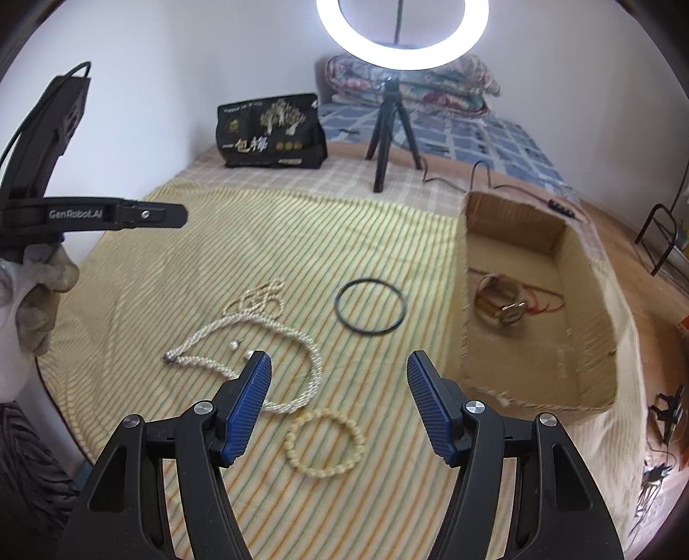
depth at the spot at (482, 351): 0.214 metres.
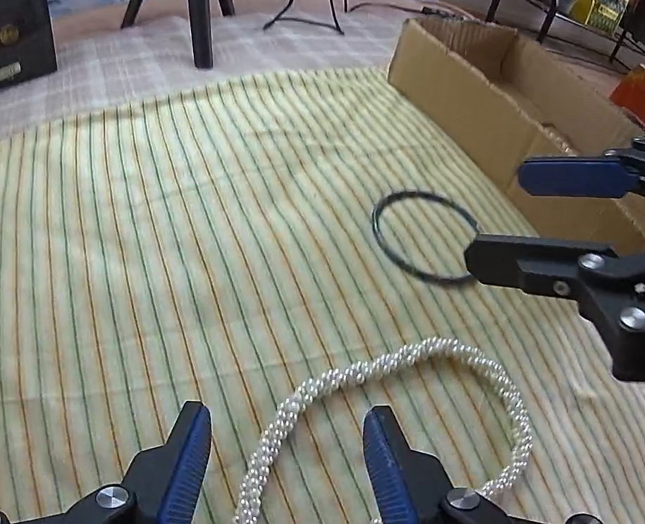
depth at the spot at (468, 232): 0.247 metres.
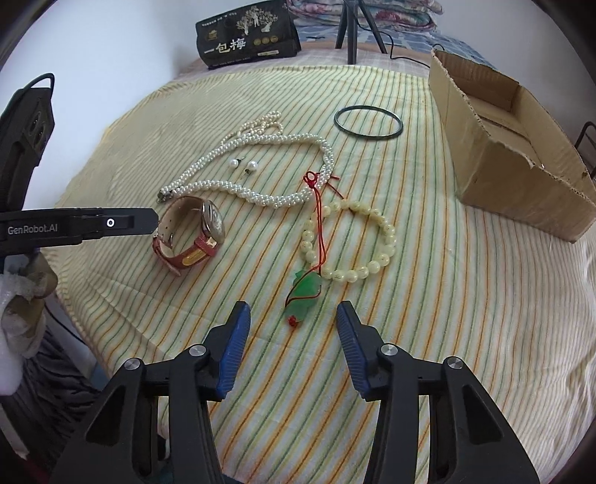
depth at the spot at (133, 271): 0.162 metres.
